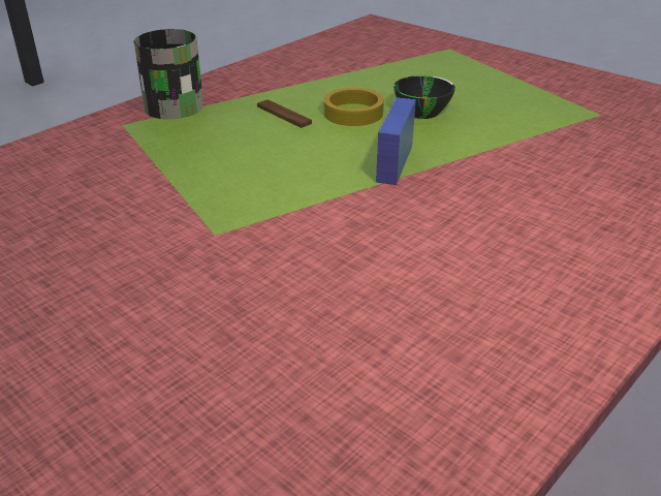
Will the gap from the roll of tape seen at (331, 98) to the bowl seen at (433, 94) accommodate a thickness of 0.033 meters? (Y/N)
N
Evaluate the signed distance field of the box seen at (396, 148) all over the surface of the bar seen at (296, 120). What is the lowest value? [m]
0.139 meters
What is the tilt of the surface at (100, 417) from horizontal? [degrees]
0°
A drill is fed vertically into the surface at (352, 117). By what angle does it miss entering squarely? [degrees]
89°
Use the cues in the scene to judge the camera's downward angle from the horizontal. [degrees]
35°
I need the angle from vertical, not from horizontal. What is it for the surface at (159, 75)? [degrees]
0°
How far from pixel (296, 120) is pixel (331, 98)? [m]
0.076 meters
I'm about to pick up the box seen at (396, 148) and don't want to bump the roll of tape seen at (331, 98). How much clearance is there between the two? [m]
0.076 meters
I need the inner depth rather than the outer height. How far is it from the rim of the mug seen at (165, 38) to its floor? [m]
0.107 meters
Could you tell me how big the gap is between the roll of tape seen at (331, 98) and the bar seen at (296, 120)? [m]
0.028 meters
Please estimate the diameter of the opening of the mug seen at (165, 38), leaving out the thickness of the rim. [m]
0.093 meters
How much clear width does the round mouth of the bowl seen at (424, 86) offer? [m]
0.087 meters
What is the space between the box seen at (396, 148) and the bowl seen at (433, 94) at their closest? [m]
0.077 meters
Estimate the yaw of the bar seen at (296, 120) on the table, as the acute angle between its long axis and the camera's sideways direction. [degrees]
47°
